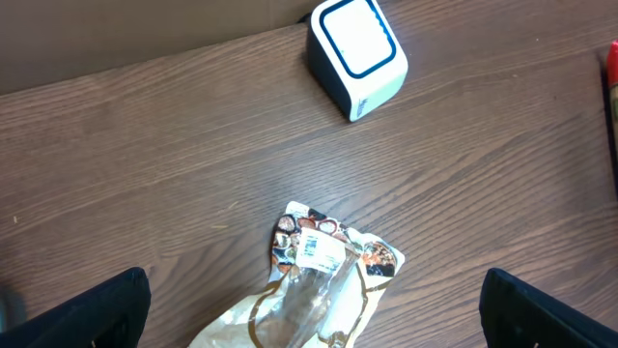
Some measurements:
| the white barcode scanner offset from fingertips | right by 5.3 centimetres; up by 3.4 centimetres; forward by 30.2 centimetres |
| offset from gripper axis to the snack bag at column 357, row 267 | right by 5.3 centimetres; down by 17.5 centimetres |
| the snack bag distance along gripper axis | 19.9 centimetres |
